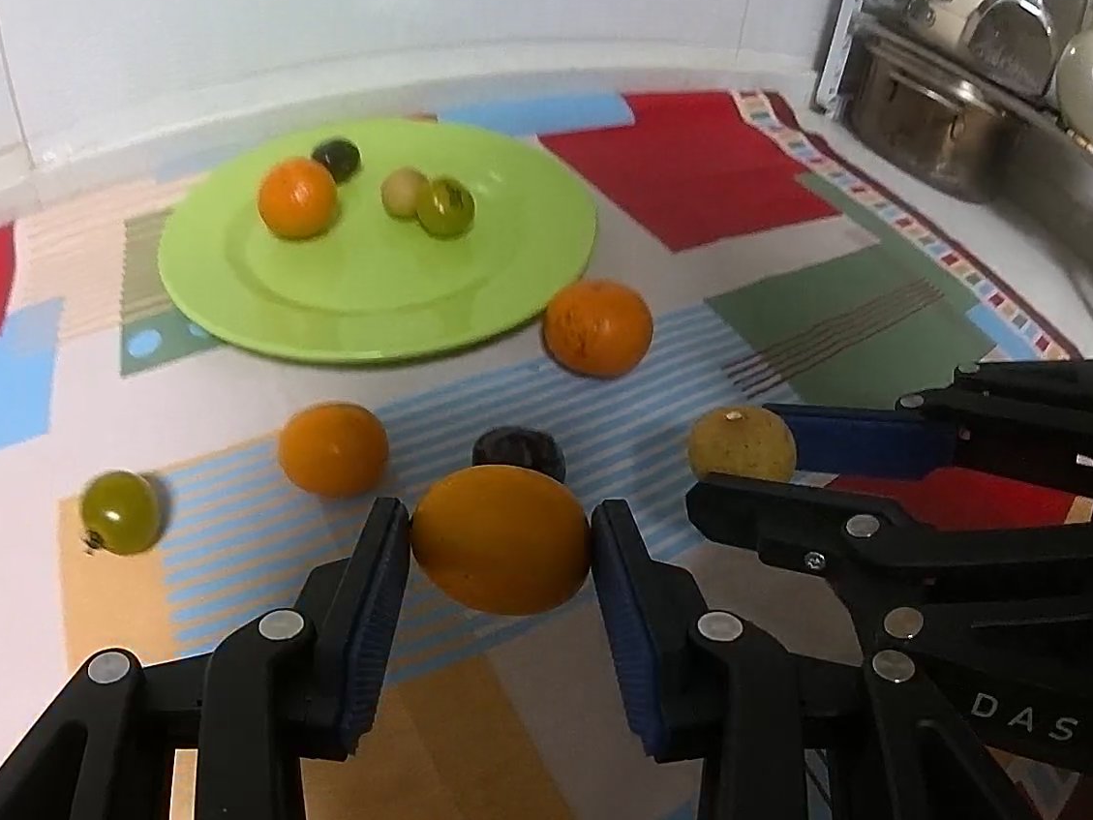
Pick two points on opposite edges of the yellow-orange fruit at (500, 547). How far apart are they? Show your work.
Physical span ≈ 3.1 cm
Opposite edges: (500, 465), (500, 615)
Apparent span = 615 - 465 = 150 px
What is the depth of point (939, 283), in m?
0.32
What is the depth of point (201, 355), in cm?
23.1
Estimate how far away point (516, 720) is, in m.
0.14
